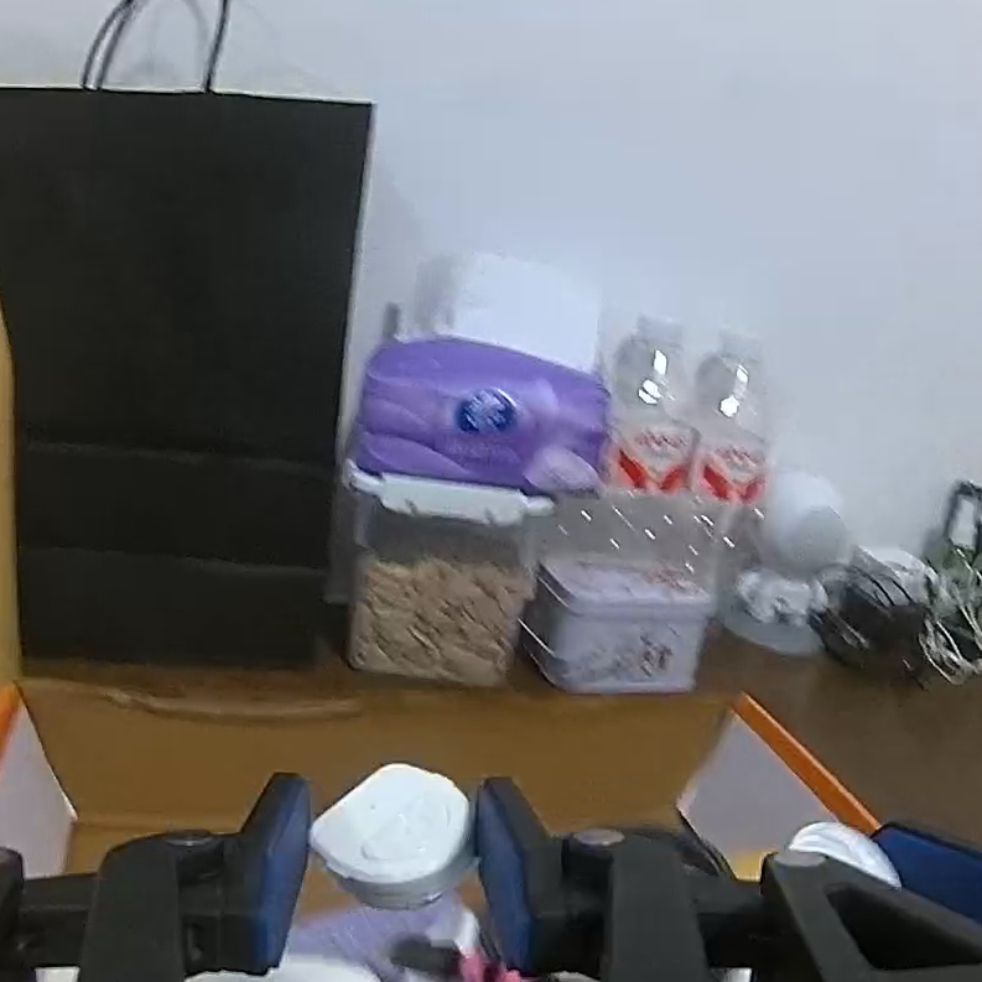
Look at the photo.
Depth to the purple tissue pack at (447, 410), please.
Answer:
approximately 49.3 cm
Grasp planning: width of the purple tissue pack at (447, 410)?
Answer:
approximately 7.8 cm
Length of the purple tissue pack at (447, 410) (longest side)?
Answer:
approximately 13.5 cm
